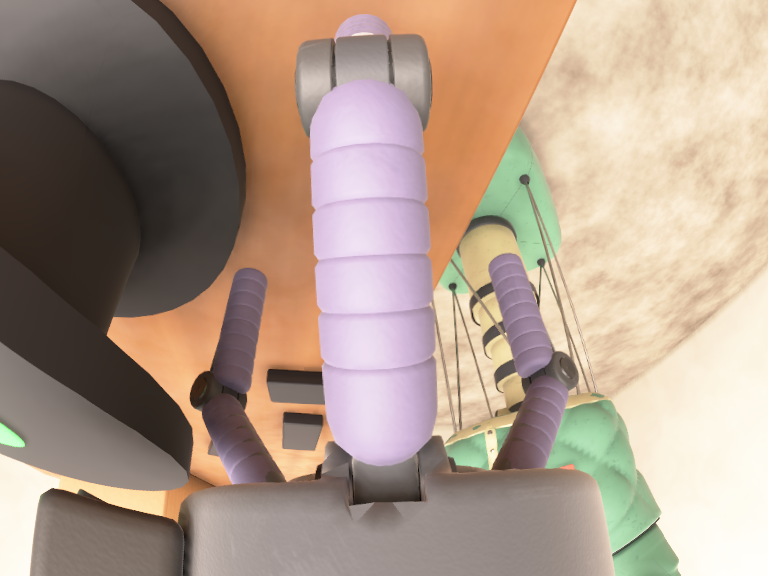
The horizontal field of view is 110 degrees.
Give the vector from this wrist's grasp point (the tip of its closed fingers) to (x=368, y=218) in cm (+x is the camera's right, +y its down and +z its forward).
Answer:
(0.2, 1.9, -9.0)

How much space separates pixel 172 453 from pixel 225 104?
103mm

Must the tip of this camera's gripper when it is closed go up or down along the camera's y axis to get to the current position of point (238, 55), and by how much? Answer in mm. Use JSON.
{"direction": "up", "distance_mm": 46}

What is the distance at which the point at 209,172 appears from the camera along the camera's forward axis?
0.12 meters

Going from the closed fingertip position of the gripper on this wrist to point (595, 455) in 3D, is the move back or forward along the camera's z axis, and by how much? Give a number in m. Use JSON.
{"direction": "forward", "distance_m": 0.388}

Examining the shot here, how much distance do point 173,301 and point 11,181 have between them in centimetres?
11.5

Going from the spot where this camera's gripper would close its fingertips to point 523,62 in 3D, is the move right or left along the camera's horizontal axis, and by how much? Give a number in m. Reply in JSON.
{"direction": "right", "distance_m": 0.048}

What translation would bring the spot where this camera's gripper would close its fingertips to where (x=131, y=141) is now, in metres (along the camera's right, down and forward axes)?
(-0.076, -0.020, -0.029)

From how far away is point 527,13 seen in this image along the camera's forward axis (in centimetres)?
9.6

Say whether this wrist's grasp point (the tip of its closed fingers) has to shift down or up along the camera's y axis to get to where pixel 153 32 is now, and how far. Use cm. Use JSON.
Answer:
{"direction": "up", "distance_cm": 4.6}

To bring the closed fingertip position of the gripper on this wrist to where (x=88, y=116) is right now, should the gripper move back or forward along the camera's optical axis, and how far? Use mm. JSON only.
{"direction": "back", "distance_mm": 40}

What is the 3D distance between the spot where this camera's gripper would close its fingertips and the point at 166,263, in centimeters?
9.0

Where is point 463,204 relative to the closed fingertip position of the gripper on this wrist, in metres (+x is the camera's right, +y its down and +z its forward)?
(0.036, -0.008, 0.027)

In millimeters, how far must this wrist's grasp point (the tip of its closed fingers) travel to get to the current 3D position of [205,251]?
72

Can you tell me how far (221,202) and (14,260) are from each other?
0.317 feet

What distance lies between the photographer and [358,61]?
41mm

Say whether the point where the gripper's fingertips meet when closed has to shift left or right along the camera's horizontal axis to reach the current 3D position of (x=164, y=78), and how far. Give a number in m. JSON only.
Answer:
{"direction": "left", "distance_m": 0.061}

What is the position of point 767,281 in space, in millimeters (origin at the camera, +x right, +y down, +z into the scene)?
(2232, -38, 1554)

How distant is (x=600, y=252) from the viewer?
1.46 metres

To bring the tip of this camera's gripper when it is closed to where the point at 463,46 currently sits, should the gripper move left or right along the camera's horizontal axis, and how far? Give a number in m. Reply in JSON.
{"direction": "right", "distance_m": 0.028}
